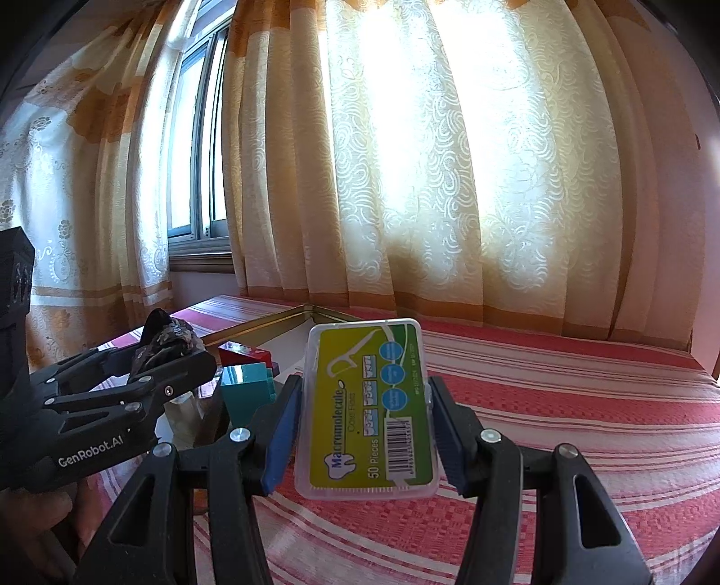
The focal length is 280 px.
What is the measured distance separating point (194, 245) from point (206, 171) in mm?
276

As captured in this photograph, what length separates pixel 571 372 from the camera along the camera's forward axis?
0.963 feet

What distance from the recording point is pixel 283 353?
0.358m

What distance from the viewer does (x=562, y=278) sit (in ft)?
1.195

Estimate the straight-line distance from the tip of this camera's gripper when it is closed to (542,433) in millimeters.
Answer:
204

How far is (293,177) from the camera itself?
49.4 cm

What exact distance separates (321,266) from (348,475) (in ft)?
1.586

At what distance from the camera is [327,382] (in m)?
0.107

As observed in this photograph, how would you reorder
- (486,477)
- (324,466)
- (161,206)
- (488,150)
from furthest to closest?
(161,206), (488,150), (324,466), (486,477)

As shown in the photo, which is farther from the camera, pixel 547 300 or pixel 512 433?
pixel 547 300

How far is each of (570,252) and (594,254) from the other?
0.153 ft

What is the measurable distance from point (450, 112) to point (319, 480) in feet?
1.537

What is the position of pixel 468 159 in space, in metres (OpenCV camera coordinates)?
(0.163, -0.233, 0.360)

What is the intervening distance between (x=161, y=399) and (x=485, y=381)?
317mm

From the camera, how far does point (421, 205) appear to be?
0.438m

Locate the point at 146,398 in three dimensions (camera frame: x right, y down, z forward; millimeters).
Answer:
(-96, 39, 90)

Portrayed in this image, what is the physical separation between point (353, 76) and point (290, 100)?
0.461ft

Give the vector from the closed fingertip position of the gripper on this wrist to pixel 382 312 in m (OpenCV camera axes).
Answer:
(0.034, -0.033, 0.393)

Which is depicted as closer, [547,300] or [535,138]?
[535,138]

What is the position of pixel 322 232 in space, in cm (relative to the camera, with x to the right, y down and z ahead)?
(-7.7, -14.6, 50.7)

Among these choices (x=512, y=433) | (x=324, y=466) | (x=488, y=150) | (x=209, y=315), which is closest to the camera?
(x=324, y=466)

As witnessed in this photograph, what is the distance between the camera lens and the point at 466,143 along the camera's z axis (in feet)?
1.157

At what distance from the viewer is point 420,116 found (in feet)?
1.203

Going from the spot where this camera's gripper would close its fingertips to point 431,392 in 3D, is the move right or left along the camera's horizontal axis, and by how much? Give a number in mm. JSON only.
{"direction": "right", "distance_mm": 25}

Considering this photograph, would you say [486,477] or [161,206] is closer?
[486,477]

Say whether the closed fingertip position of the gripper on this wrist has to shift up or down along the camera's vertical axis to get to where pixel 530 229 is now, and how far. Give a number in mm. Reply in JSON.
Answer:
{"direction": "up", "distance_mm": 163}

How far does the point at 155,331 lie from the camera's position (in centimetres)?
14.4
